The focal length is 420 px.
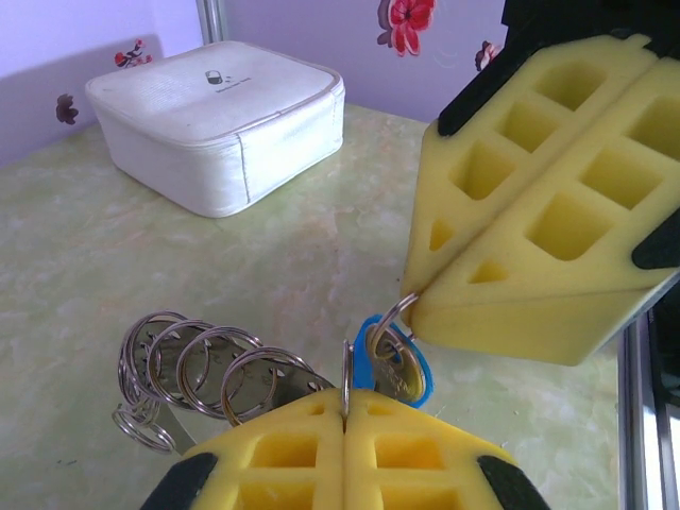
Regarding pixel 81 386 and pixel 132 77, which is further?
pixel 132 77

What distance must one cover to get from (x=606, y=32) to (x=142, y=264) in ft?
1.346

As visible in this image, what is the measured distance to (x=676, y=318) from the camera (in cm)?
36.2

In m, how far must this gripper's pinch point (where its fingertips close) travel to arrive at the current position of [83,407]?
0.287

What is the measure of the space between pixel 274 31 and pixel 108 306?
58.6 centimetres

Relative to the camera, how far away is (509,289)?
0.070m

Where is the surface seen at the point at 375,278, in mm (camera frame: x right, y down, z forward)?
(34, 24, 406)

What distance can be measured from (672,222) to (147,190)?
0.517 m

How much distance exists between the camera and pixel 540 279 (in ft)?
0.226

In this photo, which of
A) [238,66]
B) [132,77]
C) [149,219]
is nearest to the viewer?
[149,219]

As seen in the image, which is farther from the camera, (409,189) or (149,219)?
(409,189)

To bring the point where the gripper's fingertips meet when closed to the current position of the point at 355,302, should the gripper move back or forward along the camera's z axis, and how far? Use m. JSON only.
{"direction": "forward", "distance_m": 0.288}

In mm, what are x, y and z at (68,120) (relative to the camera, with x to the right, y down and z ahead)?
(-393, -194, 598)

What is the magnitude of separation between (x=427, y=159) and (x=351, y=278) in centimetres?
32.2

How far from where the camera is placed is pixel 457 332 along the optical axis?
0.080m

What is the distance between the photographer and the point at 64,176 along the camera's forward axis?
50.7 centimetres

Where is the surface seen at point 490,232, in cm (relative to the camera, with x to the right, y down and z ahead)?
(2.7, -0.4, 7.4)

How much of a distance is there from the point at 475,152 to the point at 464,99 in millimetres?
12

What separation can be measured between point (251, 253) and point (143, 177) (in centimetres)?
17.6

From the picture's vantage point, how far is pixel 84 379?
313 millimetres

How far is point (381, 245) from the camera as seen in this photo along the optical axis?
17.39 inches

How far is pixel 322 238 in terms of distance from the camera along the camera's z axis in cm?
44.6

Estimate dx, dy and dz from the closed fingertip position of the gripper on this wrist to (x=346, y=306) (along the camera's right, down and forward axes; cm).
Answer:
(0.5, 1.7, 28.3)

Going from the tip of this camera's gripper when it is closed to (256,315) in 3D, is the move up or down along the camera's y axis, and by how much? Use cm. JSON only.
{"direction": "down", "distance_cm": 2.3}

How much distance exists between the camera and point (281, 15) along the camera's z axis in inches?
28.18

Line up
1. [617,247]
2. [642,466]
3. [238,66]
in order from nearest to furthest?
[617,247]
[642,466]
[238,66]
